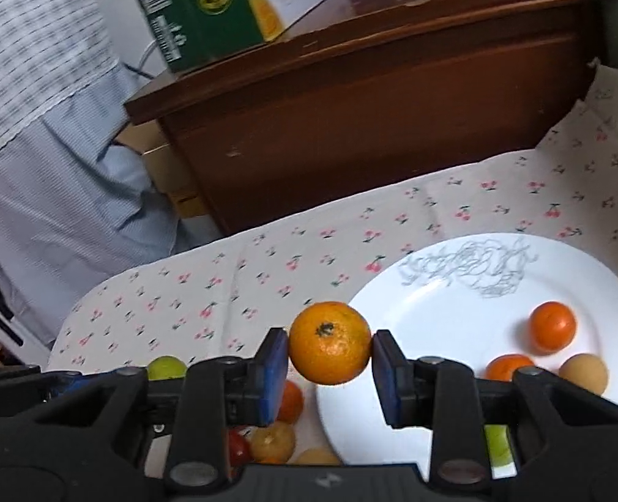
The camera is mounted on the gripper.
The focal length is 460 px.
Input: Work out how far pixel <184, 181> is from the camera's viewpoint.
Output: The camera is 0.674 m from pixel <184, 181>.
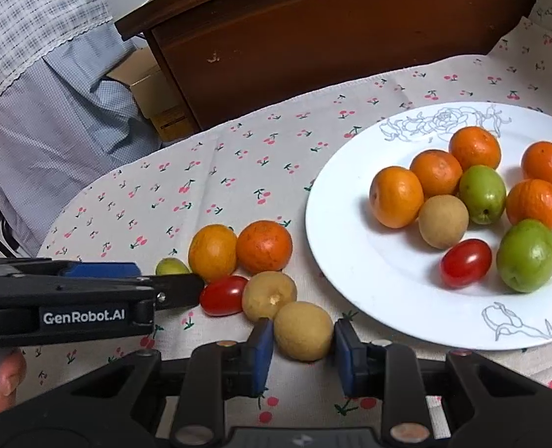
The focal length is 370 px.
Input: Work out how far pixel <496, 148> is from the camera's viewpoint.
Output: The camera is 0.187 m from pixel <496, 148>.
